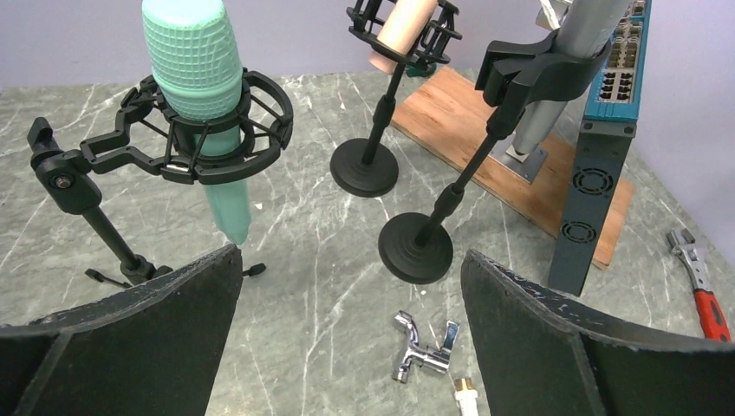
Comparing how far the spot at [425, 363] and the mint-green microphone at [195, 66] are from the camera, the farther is the spot at [425, 363].
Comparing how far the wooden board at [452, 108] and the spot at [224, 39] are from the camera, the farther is the wooden board at [452, 108].
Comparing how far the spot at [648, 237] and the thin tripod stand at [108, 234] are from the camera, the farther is the spot at [648, 237].
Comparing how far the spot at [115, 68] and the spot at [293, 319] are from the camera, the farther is the spot at [115, 68].
